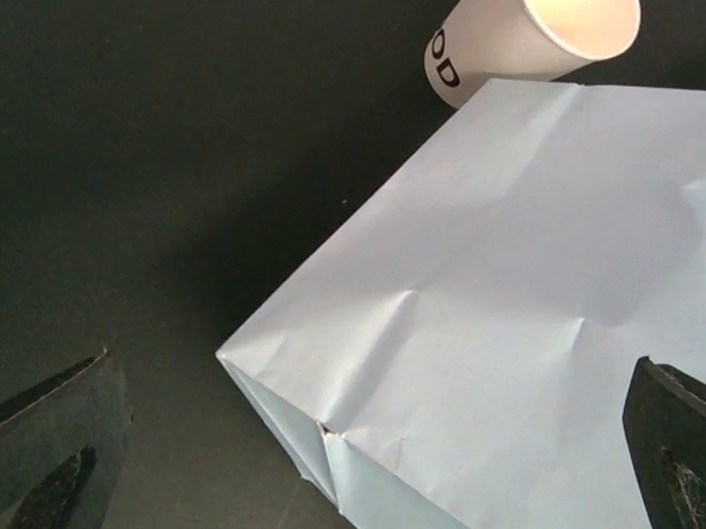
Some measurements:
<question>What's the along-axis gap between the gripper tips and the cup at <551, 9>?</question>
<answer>0.280 m</answer>
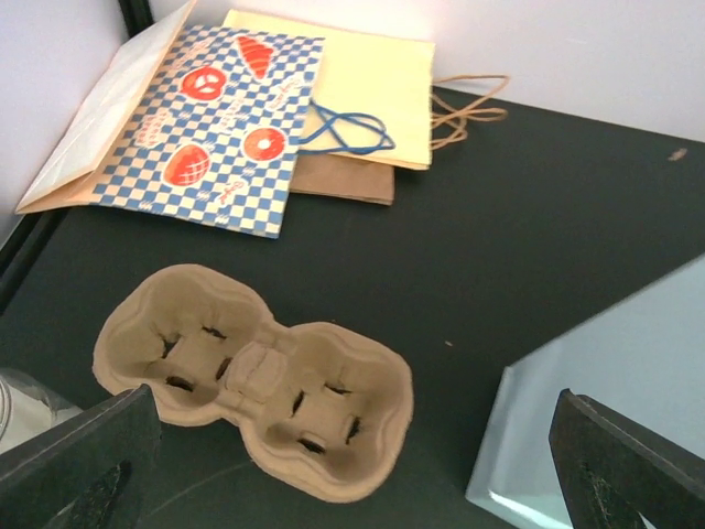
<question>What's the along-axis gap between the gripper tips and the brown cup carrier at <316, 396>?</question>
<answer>0.178 m</answer>
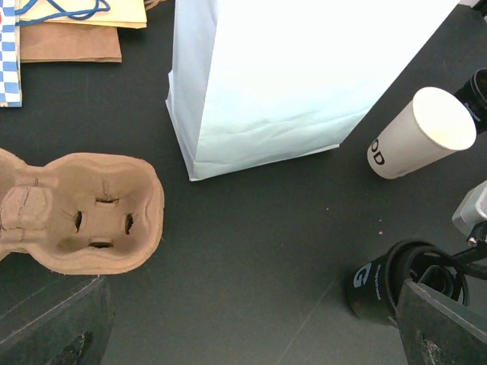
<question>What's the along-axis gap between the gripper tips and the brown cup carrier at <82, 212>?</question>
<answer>0.187 m</answer>
